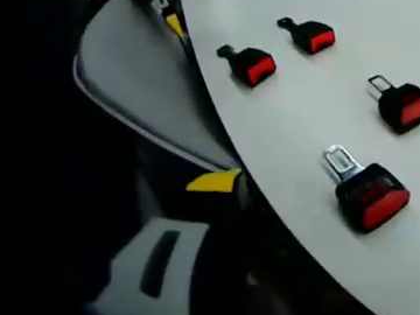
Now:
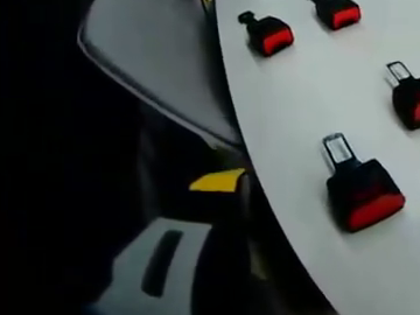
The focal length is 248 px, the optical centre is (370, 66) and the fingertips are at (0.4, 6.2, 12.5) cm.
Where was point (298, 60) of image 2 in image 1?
[282, 86]
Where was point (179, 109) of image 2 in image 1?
[178, 142]
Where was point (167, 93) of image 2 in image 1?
[165, 128]
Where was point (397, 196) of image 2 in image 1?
[402, 192]
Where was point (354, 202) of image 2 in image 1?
[363, 204]
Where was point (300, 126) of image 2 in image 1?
[297, 146]
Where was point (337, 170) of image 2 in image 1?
[342, 179]
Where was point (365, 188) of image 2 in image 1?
[371, 190]
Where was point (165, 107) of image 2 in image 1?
[166, 141]
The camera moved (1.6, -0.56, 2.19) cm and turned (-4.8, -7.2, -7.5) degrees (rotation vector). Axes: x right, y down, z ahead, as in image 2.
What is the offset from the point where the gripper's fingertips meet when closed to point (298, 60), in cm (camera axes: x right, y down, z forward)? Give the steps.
In image 1: (282, 86)
Lens distortion: too large to triangulate
Depth ≈ 31.2 cm
Right of the camera ≈ -9.4 cm
Down from the camera ≈ -0.9 cm
From the fingertips = (right, down, depth) − fingertips = (-9.4, -0.9, 31.2) − (0.4, 6.2, 12.5) = (-9.8, -7.1, 18.7) cm
Between the fingers? no
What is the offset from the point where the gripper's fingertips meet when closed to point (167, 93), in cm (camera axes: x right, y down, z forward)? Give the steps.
In image 1: (165, 128)
Lens distortion: noticeable, but triangulation still works here
Without the rotation = (165, 128) rotated by (4.8, 7.2, 7.5) degrees = (211, 79)
Parallax in x = 211 − 167 = 44 px
Pixels from centre = 211 − 370 = -159 px
Depth = (focal length × move right − pixels from centre × move ahead) ÷ parallax = (248 × 1.6 − (-159) × 2.19) ÷ 44 = (396.8 − (-348.21)) ÷ 44 = 745.01 ÷ 44 = 16.9 cm
Right of the camera ≈ -18.6 cm
Down from the camera ≈ 2.5 cm
From the fingertips = (right, down, depth) − fingertips = (-18.6, 2.5, 16.9) − (0.4, 6.2, 12.5) = (-19.0, -3.7, 4.4) cm
Between the fingers? no
